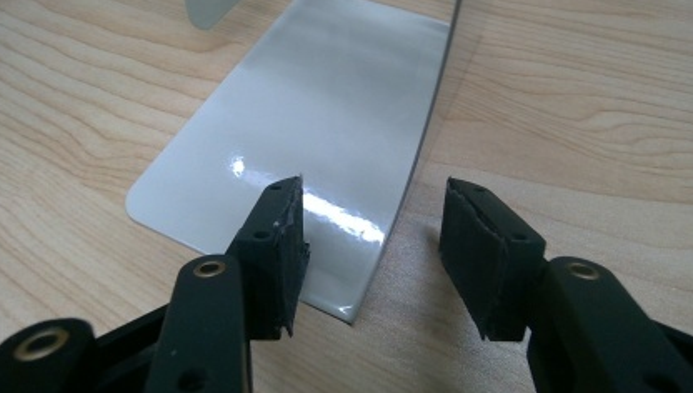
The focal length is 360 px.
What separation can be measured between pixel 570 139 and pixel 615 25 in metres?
0.077

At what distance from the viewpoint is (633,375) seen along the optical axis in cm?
4.5

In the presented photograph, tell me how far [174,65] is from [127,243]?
82mm

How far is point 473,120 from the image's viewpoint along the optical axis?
137 millimetres

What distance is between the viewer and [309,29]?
0.538ft

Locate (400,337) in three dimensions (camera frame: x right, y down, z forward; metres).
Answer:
(0.015, 0.038, 0.098)

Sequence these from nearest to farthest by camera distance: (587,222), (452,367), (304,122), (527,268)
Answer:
(527,268)
(452,367)
(587,222)
(304,122)

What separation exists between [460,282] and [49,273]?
12.0 cm

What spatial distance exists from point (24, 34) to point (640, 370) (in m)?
0.243

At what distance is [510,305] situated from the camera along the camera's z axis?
0.072 m

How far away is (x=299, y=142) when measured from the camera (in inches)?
5.18

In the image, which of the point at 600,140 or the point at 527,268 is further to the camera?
the point at 600,140

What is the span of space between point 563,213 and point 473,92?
0.190 feet

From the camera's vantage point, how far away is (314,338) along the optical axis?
98mm

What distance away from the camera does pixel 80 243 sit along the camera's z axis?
11.3cm

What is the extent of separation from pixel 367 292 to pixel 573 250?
0.065 metres

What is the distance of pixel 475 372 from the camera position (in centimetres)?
9.4

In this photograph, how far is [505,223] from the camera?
2.91 inches

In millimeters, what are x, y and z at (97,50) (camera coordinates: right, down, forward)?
(-111, -65, 160)

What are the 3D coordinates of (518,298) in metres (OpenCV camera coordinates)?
(0.034, 0.020, 0.071)

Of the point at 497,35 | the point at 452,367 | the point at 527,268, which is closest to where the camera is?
the point at 527,268

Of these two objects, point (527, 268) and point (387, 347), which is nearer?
point (527, 268)
